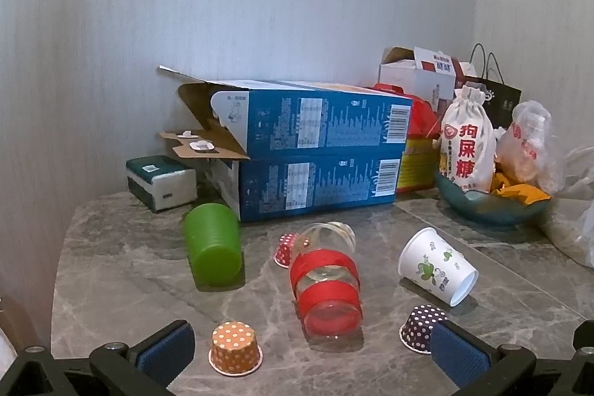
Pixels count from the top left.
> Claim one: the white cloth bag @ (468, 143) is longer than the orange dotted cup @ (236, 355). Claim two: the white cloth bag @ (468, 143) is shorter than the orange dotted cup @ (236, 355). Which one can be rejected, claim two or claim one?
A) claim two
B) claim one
A) claim two
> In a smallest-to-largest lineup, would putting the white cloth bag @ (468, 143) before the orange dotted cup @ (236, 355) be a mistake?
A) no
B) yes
B) yes
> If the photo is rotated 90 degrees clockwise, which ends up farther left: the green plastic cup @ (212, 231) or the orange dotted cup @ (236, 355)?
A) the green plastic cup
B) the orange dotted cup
B) the orange dotted cup
